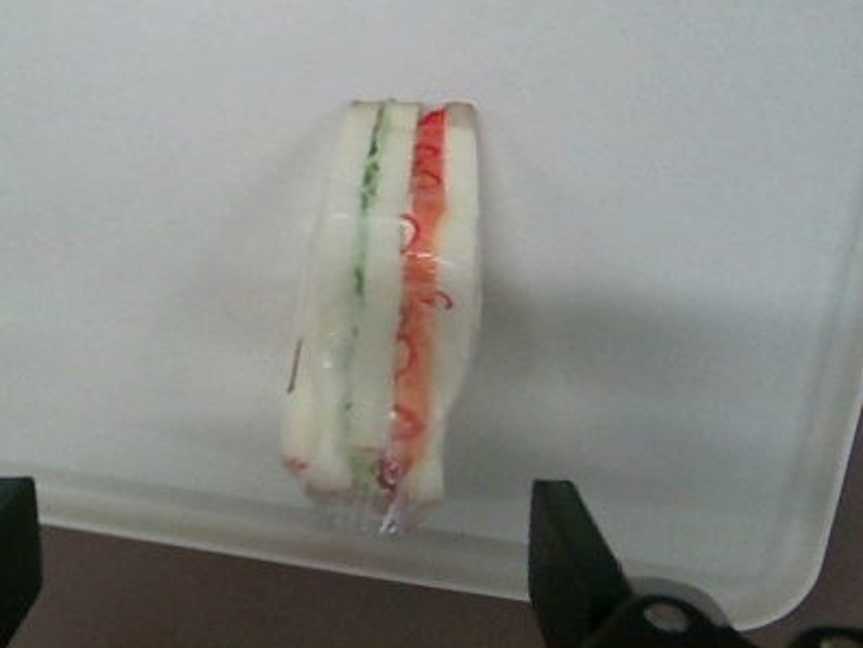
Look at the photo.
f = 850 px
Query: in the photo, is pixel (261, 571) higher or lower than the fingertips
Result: Lower.
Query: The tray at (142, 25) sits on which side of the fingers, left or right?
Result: left
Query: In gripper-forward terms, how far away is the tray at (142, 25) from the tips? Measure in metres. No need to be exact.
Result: 0.17 m.
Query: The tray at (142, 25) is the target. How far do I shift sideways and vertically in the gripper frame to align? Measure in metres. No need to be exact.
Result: 0.07 m to the left / 0.10 m up.
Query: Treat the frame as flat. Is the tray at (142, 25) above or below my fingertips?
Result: Above.
